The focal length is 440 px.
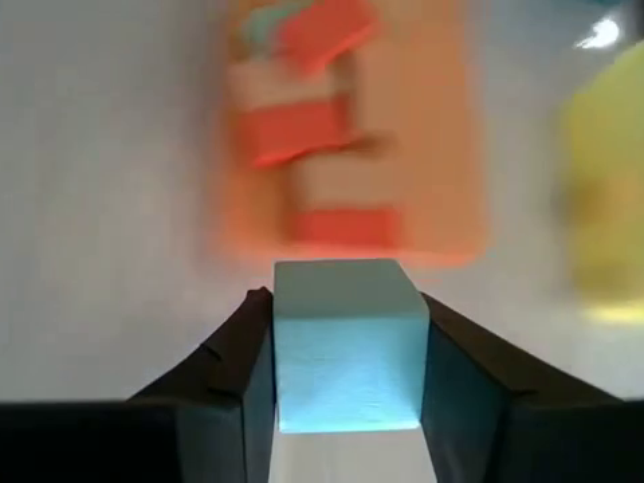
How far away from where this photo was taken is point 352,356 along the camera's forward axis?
8.8 centimetres

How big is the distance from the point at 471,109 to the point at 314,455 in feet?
0.63

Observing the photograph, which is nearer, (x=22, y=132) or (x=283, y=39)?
(x=22, y=132)

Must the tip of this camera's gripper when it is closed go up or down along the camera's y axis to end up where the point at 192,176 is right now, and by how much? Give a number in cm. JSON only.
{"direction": "up", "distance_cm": 5.4}

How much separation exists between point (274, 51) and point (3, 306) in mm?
187

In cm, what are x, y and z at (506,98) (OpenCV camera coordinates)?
(13.6, -10.5, 33.0)

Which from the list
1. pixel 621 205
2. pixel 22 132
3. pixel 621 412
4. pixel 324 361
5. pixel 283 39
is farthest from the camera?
pixel 621 205

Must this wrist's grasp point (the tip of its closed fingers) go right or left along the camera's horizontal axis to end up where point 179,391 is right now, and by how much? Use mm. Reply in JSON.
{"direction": "left", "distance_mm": 23}

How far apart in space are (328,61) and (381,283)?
17.8 cm

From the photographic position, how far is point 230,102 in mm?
245

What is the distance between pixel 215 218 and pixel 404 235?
0.353 ft

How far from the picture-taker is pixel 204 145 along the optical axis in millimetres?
236

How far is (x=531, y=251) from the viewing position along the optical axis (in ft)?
1.00

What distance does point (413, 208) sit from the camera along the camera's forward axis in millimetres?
253

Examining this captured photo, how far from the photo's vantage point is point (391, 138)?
266 mm

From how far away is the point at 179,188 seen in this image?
22.6 cm

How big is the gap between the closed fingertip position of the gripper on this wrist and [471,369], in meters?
0.04

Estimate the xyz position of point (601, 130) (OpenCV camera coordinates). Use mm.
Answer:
(189, -75, 306)

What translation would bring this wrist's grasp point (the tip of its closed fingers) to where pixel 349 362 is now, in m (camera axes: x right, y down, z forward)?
(0.002, 0.005, -0.021)

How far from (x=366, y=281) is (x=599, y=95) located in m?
0.30

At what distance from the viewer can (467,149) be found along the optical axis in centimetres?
22.1

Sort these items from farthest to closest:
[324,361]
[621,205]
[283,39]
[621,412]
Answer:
[621,205] → [283,39] → [324,361] → [621,412]

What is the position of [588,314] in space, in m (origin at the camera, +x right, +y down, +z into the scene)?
(0.183, 0.051, 0.311)

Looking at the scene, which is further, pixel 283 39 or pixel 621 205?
pixel 621 205

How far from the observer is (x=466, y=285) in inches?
11.02

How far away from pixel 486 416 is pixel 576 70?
1.274ft

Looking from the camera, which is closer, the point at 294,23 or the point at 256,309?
the point at 256,309
